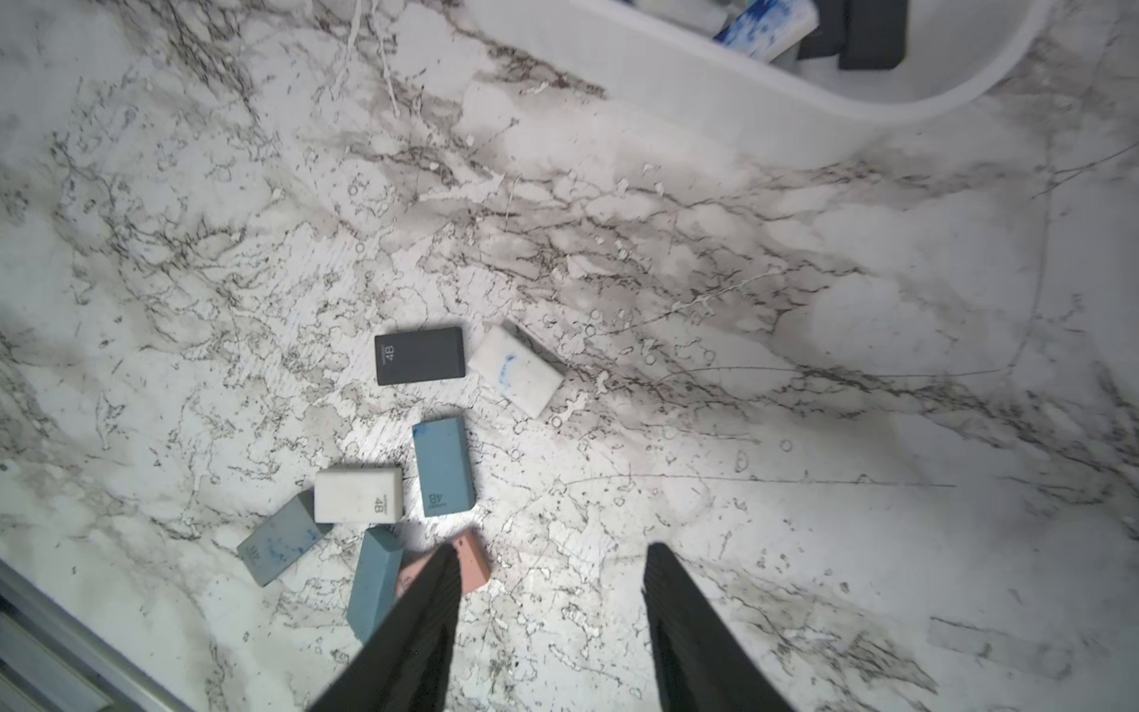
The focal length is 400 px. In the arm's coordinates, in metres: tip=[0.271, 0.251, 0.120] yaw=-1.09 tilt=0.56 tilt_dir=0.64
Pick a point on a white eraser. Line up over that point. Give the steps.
White eraser: at (504, 362)
Going straight down, the gripper lands at: (578, 472)
Offset right in the picture ≈ -0.037 m
Offset up in the picture ≈ 0.052 m
Picture right, in the arm's axes = (cos(yaw), sin(yaw)) = (cos(-1.09), sin(-1.09)) = (0.462, -0.887)
Picture up, in the arm's axes = (-sin(yaw), cos(yaw)) = (0.887, 0.462)
Move = offset right × picture right + offset up × picture up = -0.037 × (0.462, -0.887) + 0.052 × (0.887, 0.462) = (0.029, 0.057) m
New position = tip + move = (0.271, 0.251) + (0.029, 0.057) = (0.300, 0.308) m
Length of the move = √(0.029² + 0.057²) = 0.064 m
Lined up to begin with (within 0.02 m)? 0.064 ≥ 0.02, so no
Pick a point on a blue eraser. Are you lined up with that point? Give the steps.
Blue eraser: at (441, 438)
Going straight down, the gripper lands at: (578, 472)
Offset right in the picture ≈ -0.070 m
Offset up in the picture ≈ 0.016 m
Picture right, in the arm's axes = (cos(yaw), sin(yaw)) = (cos(-1.09), sin(-1.09)) = (0.462, -0.887)
Picture up, in the arm's axes = (-sin(yaw), cos(yaw)) = (0.887, 0.462)
Move = offset right × picture right + offset up × picture up = -0.070 × (0.462, -0.887) + 0.016 × (0.887, 0.462) = (-0.018, 0.069) m
New position = tip + move = (0.271, 0.251) + (-0.018, 0.069) = (0.253, 0.320) m
Length of the move = √((-0.018)² + 0.069²) = 0.071 m
Lined up (within 0.02 m)? 0.071 ≥ 0.02, so no
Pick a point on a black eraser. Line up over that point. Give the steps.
Black eraser: at (417, 357)
Going straight down, the gripper lands at: (578, 472)
Offset right in the picture ≈ -0.083 m
Offset up in the picture ≈ 0.055 m
Picture right, in the arm's axes = (cos(yaw), sin(yaw)) = (cos(-1.09), sin(-1.09)) = (0.462, -0.887)
Picture up, in the arm's axes = (-sin(yaw), cos(yaw)) = (0.887, 0.462)
Move = offset right × picture right + offset up × picture up = -0.083 × (0.462, -0.887) + 0.055 × (0.887, 0.462) = (0.010, 0.099) m
New position = tip + move = (0.271, 0.251) + (0.010, 0.099) = (0.281, 0.350) m
Length of the move = √(0.010² + 0.099²) = 0.100 m
Lined up to begin with (within 0.02 m)? 0.100 ≥ 0.02, so no
